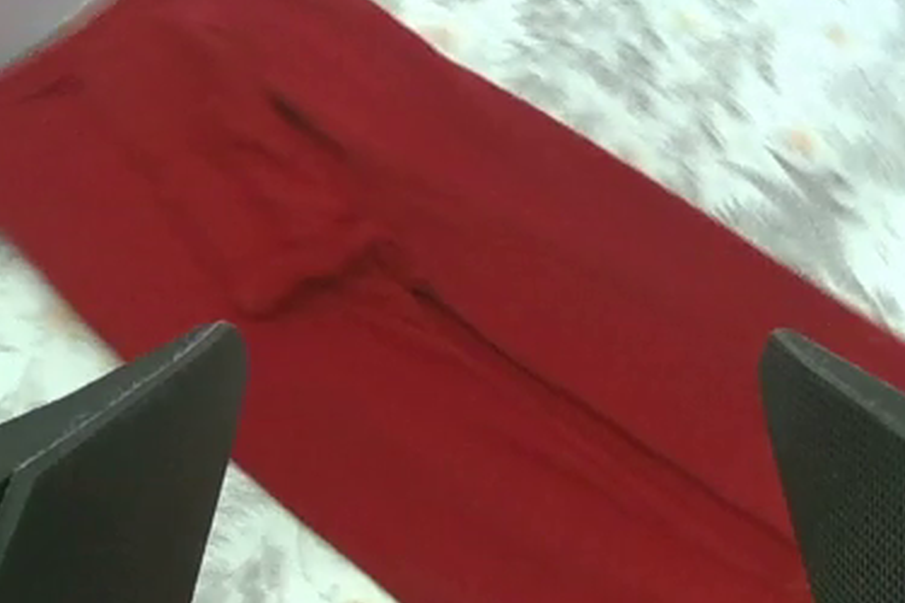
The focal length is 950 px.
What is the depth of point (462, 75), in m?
0.515
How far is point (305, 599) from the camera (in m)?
0.413
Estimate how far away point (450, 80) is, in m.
0.512
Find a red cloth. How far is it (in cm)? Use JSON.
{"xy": [508, 341], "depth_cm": 44.9}
